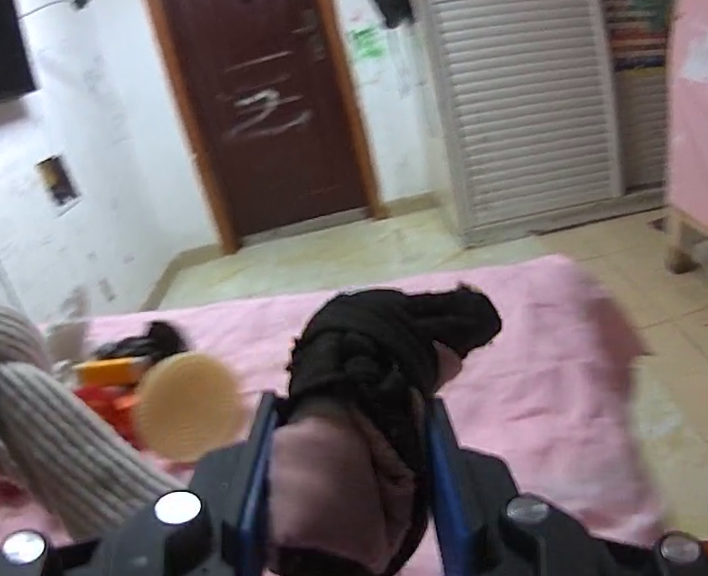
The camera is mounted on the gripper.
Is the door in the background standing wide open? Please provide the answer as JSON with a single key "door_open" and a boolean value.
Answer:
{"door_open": false}
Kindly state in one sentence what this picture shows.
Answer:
The picture shows a gripper holding a bundle of black and pink fabric over a pink-covered surface in a room with a closed dark door.
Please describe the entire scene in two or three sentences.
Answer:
A gripper with dark jaws holds a bundle of black and dusky pink fabric above a surface covered with a pink cloth. On the left are a ribbed grey item, a round beige object and several other small items. In the background there are a dark reddish-brown door with an orange-brown frame, marked white walls and a white slatted panel.
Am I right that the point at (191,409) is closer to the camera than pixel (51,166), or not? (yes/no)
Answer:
Yes
